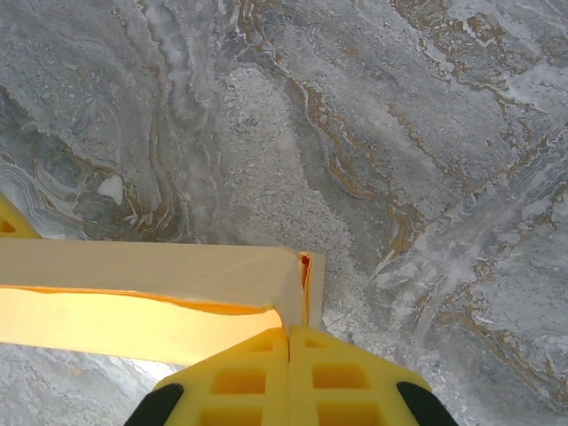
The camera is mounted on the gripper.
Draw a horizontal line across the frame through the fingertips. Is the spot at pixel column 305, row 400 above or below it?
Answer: below
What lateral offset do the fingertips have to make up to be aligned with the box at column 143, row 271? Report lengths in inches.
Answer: 1.8 in left
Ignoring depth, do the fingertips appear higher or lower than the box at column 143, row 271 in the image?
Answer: lower
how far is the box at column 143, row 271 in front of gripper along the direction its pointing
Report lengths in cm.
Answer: roughly 2.1 cm
